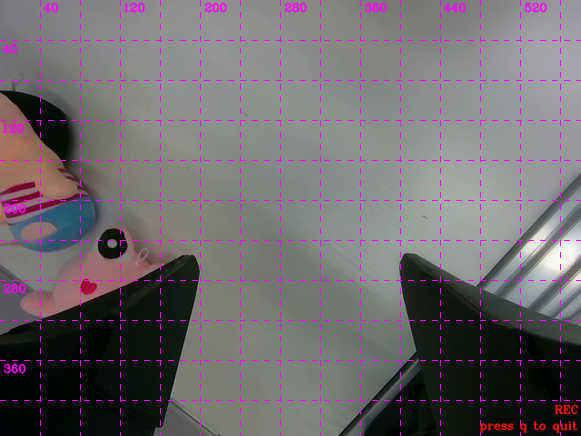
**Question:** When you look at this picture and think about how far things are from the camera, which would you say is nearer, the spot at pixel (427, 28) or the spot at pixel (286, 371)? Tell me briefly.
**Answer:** The spot at pixel (427, 28) is nearer.

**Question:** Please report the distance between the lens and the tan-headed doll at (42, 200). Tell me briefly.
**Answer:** The camera is 34 cm from the tan-headed doll at (42, 200).

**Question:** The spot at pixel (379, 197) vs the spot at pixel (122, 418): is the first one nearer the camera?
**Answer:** No

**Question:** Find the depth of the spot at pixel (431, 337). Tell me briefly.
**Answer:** Around 11 cm.

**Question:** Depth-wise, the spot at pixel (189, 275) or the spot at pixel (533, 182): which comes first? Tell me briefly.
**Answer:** The spot at pixel (189, 275) is in front.

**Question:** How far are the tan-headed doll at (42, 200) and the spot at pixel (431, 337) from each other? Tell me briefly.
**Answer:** It's about 38 cm.

